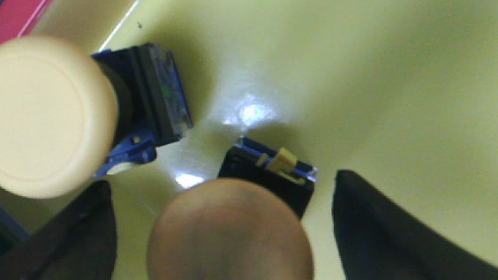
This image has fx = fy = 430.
Q1. If I widen the canvas only on the side where the yellow button at x=40, y=105 lies relative to the gripper, do I extend the right or left edge?
A1. Left

Q2. Which side of the yellow tray at x=330, y=21 do I nudge, right or left, so it ends up farther from the middle of the image?
A2. Left

